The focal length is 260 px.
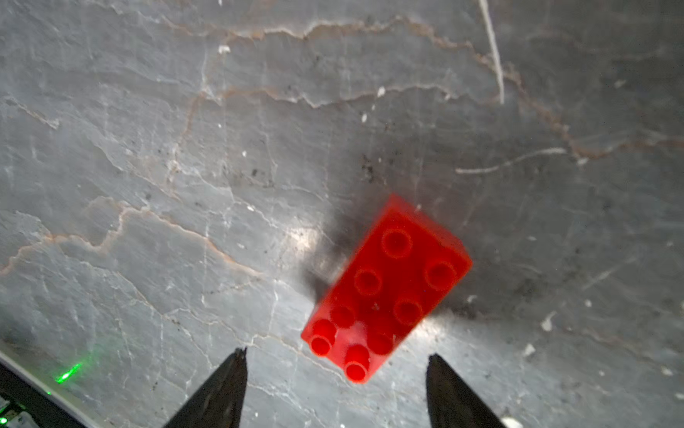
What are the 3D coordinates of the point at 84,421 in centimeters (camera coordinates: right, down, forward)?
(-20.0, 15.0, 19.5)

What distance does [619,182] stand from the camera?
8.3 cm

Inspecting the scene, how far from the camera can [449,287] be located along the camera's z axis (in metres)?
0.080

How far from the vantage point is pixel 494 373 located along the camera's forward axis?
109 mm

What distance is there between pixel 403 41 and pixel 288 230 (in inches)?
3.09

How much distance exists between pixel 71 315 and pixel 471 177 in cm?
24.5

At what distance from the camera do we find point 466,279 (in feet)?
0.333

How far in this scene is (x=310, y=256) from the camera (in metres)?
0.114

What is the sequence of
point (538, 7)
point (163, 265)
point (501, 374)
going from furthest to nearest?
point (163, 265) > point (501, 374) > point (538, 7)

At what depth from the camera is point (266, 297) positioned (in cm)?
12.6

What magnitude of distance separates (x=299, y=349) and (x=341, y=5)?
13.7 cm

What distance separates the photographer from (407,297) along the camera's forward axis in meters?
0.084

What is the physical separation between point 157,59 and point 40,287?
169mm

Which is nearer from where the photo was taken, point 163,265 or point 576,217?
point 576,217

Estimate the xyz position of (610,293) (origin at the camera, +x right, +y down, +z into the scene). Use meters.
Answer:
(0.095, 0.026, 0.092)

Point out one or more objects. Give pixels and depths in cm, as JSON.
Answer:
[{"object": "stone floor", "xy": [162, 147], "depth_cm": 11.7}]

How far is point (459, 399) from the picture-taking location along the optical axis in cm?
6.9

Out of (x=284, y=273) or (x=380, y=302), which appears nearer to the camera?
(x=380, y=302)
